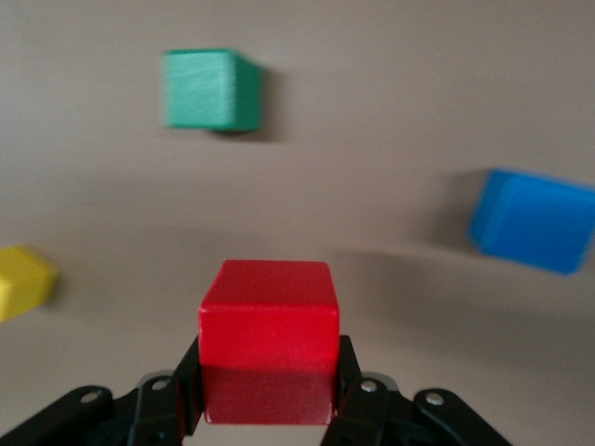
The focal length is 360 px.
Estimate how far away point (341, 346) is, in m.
0.143
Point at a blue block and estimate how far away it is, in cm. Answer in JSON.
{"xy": [534, 220], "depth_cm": 19.5}
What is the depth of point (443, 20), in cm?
23.1
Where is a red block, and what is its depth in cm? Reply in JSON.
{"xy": [267, 313], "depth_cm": 12.3}
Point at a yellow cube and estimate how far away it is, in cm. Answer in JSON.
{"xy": [28, 278], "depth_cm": 34.0}
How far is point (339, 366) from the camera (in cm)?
13.0
